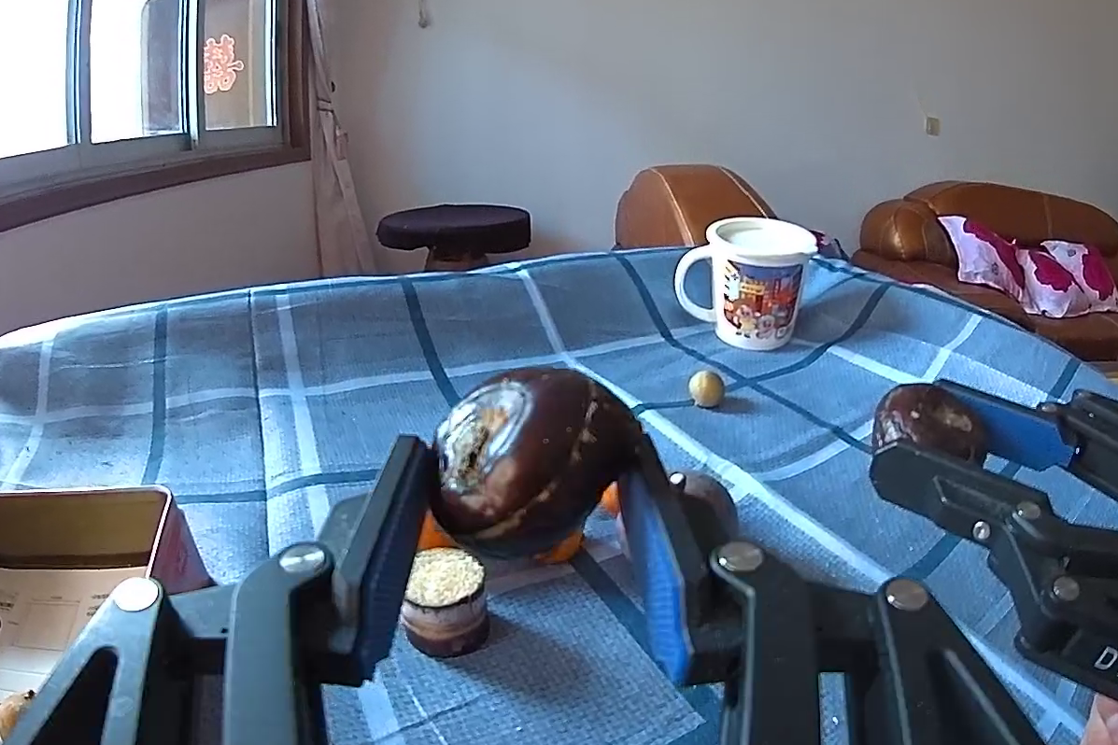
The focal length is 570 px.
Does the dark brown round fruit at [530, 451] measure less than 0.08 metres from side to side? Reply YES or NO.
YES
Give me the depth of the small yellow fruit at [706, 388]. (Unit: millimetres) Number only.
372
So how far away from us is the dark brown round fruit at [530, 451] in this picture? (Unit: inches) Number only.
3.9
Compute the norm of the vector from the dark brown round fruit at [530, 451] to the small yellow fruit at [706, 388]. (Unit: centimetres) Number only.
30.2
